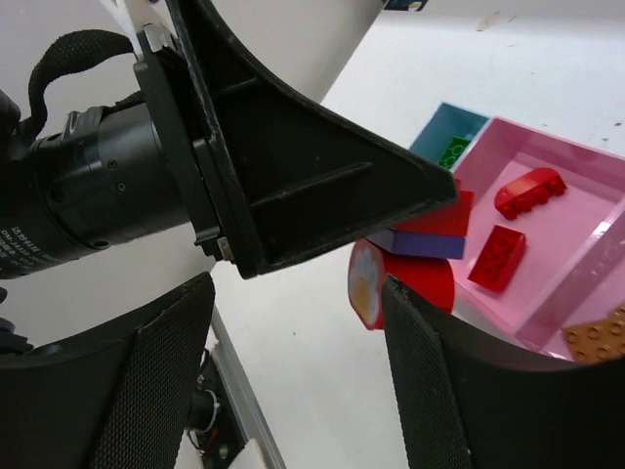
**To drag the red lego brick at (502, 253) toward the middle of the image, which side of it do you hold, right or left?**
left

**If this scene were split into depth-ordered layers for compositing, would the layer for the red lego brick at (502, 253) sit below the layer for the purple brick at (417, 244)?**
yes

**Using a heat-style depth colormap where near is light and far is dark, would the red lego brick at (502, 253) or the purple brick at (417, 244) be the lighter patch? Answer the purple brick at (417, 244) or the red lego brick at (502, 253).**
the purple brick

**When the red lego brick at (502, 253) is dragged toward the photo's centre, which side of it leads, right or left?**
left

